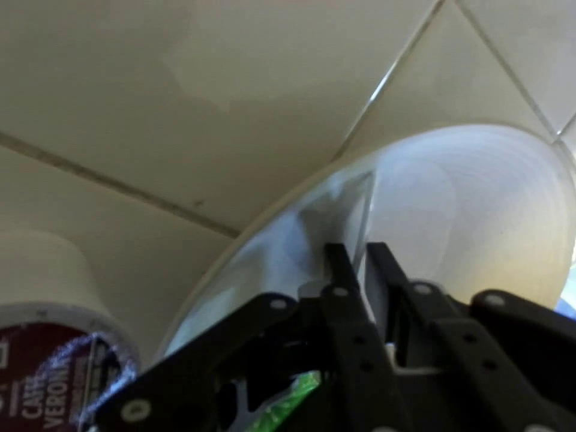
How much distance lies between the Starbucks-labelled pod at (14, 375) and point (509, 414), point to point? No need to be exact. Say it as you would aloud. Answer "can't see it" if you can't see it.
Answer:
Ninety-eight millimetres
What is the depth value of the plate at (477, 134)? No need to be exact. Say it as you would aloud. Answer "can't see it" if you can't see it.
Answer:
One hundred seventy-one millimetres
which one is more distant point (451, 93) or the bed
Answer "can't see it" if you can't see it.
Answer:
can't see it
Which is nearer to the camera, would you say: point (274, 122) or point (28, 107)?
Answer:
Point (28, 107)
